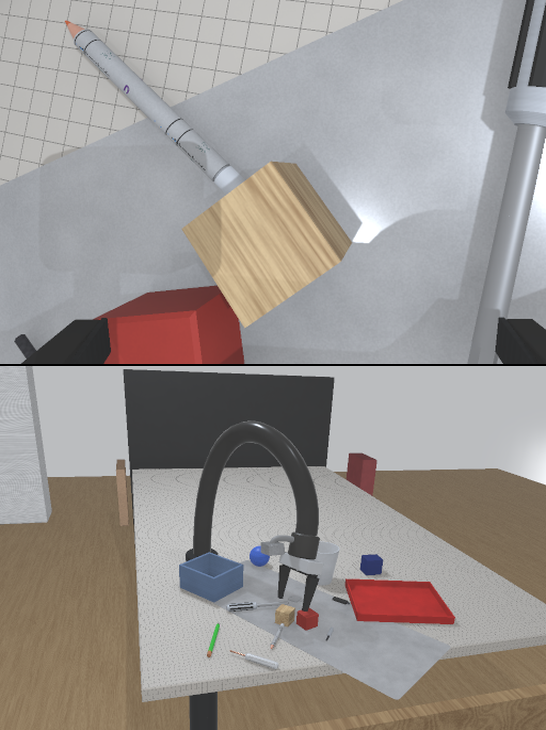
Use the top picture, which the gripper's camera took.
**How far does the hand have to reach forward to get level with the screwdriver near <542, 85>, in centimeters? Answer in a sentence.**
For the fingertips to be even with the screwdriver near <542, 85>, the arm must advance 2.0 cm.

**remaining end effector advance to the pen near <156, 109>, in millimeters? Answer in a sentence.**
The forward offset of the pen near <156, 109> from the gripper's fingertips along the approach axis is 52 mm.

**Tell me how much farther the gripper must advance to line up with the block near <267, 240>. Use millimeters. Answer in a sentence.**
Depth-wise, along the approach, the block near <267, 240> lies in front of the fingers by 9 mm.

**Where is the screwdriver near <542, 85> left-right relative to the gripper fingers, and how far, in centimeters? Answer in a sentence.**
Measured left/right from the fingertips, the screwdriver near <542, 85> sits 6.5 cm to the right.

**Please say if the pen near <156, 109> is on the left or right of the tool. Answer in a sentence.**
To center on the pen near <156, 109>, the arm must translate left.

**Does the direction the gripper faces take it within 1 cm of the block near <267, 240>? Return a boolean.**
False

